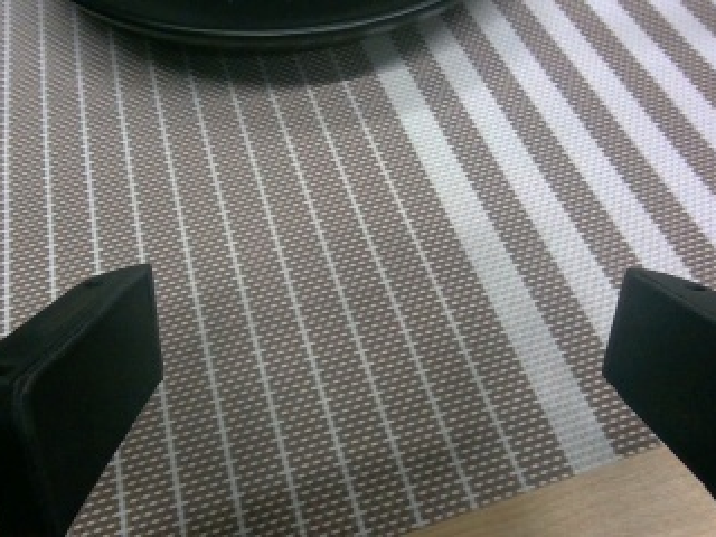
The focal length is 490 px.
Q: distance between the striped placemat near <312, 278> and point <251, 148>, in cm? 5.1
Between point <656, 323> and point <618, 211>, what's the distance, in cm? 7.5
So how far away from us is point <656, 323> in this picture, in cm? 8.2
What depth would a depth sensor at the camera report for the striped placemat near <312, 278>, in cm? 13.6
